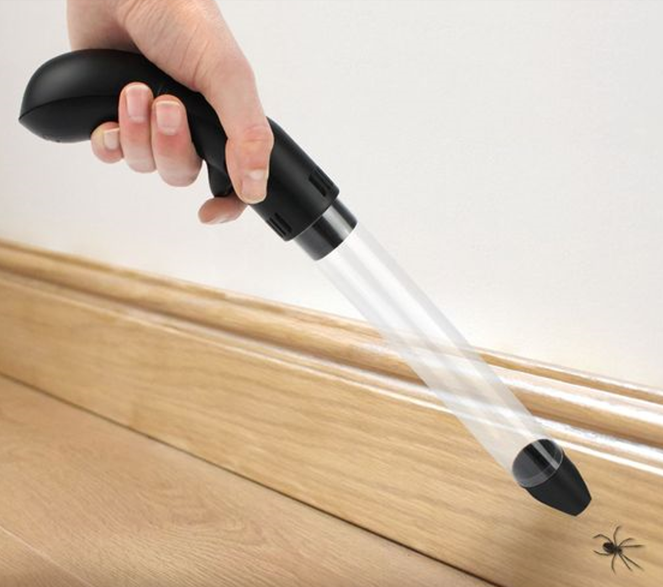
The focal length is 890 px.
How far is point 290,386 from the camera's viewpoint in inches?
22.2

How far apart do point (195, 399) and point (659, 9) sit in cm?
39

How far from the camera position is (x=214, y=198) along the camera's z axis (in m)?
0.40

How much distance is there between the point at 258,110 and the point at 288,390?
0.26m

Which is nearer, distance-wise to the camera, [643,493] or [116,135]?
[116,135]

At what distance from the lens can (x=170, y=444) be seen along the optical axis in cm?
65

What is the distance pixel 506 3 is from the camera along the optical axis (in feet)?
1.56

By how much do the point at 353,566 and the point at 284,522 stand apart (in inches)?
2.6

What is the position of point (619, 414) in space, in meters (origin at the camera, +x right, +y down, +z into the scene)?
(0.14, 0.06, 0.44)

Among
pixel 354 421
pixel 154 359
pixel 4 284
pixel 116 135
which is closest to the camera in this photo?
pixel 116 135

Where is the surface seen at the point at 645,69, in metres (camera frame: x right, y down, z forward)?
(0.15, -0.11, 0.44)

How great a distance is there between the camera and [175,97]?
35 centimetres

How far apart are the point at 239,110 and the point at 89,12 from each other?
12cm

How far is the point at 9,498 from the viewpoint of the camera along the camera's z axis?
0.55 metres

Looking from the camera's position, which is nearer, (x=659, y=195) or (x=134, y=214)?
(x=659, y=195)

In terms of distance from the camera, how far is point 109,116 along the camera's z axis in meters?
0.36

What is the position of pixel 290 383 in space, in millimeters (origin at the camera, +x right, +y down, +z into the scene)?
(-26, 57, 564)

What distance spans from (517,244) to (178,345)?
0.27 meters

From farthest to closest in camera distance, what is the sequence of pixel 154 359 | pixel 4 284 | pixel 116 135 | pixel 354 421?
pixel 4 284 > pixel 154 359 > pixel 354 421 > pixel 116 135

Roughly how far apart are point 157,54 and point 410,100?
0.19 m

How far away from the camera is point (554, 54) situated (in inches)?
18.3

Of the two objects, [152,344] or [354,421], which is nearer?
[354,421]

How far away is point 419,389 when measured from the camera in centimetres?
51
